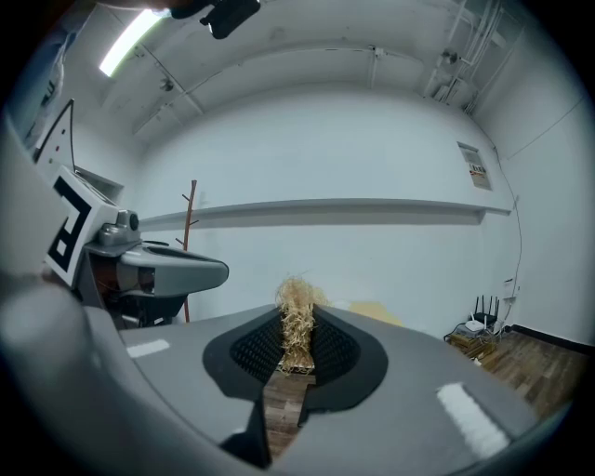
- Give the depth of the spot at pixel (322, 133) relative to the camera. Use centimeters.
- It's roughly 102.2 cm from the lens.
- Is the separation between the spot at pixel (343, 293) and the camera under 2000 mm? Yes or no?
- yes
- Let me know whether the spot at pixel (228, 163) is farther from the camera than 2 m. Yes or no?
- no
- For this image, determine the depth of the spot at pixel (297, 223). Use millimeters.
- The spot at pixel (297, 223) sits about 1112 mm away.
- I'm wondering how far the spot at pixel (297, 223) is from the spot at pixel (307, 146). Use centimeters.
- Just about 63.8 cm.
